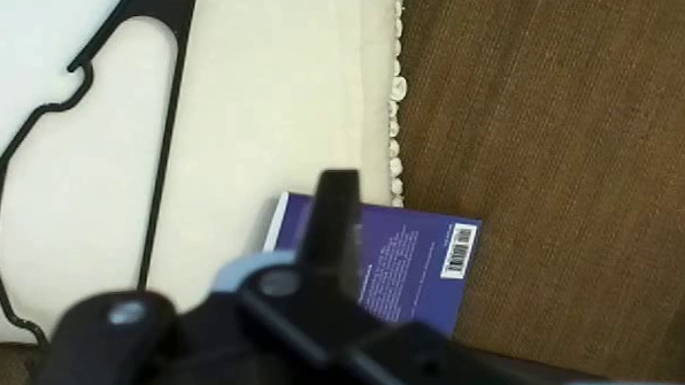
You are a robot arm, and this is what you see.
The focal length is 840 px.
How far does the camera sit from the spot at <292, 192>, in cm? 65.2 centimeters.
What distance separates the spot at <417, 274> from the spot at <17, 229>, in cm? 31.9 centimeters.
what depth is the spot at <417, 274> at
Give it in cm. 73.4 centimeters.
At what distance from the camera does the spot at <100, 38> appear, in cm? 62.8 centimeters.
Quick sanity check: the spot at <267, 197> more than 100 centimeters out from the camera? No.
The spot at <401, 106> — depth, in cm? 76.5 centimeters.
